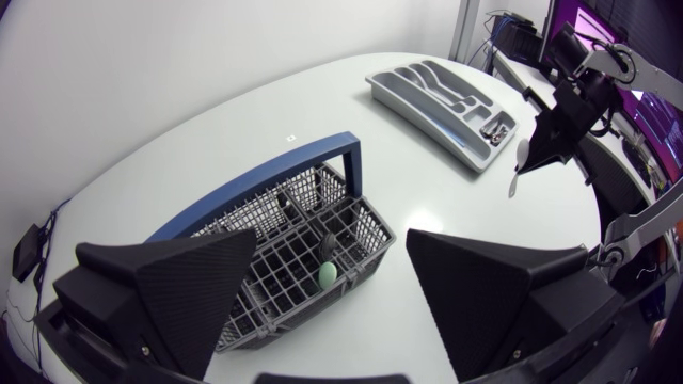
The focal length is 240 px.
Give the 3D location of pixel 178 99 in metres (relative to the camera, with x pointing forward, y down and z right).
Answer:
(0.537, -0.201, -0.412)

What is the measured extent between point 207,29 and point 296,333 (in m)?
0.661

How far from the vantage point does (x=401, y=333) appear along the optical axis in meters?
0.268

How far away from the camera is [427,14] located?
34.45 inches

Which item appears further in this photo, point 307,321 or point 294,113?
point 294,113

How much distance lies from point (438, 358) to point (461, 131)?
0.463 m

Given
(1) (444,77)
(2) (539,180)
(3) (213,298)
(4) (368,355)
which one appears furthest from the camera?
(1) (444,77)

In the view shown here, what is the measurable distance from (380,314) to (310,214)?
0.175 metres

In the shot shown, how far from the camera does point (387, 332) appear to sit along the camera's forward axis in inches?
10.65

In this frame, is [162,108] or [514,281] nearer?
[514,281]

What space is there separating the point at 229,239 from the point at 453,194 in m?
0.425

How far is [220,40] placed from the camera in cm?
50.7

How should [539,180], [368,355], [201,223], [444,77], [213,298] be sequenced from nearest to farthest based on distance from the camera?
[213,298]
[201,223]
[368,355]
[539,180]
[444,77]

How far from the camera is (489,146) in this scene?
1.464 ft

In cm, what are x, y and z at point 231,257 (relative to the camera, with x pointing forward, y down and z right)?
(7.7, 3.0, -3.6)

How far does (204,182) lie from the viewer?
17.29 inches

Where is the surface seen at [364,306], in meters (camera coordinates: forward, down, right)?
(0.297, 0.183, 0.046)

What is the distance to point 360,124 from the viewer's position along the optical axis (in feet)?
1.771

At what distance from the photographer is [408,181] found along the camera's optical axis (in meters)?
0.434

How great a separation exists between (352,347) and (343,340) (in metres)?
0.016

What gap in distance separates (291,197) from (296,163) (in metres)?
0.111

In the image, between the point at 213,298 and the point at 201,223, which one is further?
the point at 201,223

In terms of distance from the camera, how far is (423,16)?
873 millimetres
